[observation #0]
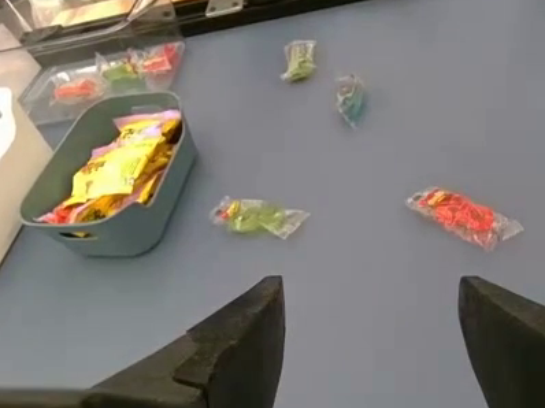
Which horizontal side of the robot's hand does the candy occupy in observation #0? right
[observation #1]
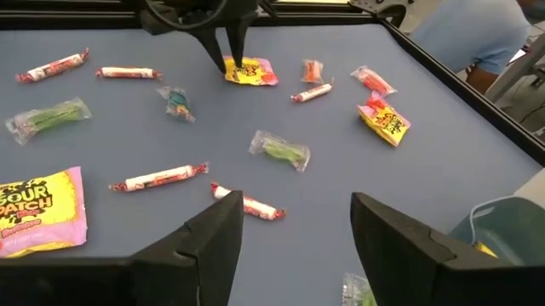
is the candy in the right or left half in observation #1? left
